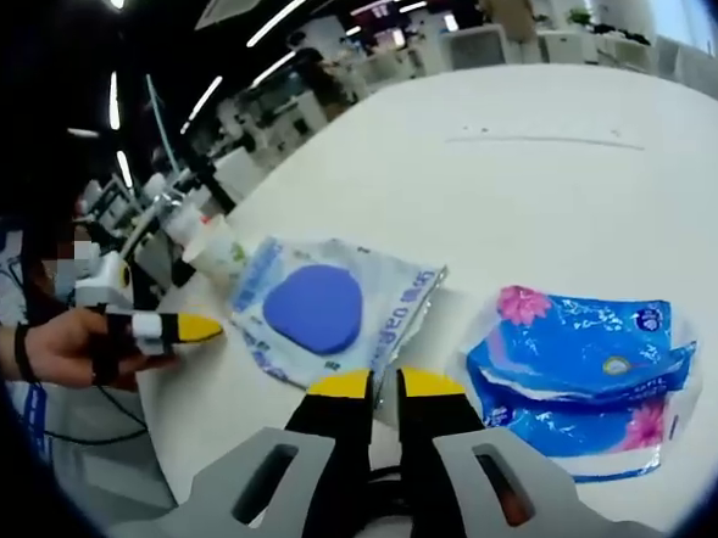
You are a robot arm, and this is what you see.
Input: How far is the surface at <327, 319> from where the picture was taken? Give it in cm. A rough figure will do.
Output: about 19 cm
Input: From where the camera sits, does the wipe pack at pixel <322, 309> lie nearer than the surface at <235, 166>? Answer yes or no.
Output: yes
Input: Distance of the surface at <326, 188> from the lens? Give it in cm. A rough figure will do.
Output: about 37 cm
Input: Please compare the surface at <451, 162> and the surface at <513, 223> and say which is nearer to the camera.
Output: the surface at <513, 223>
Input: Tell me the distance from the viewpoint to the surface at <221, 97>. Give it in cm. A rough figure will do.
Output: about 342 cm
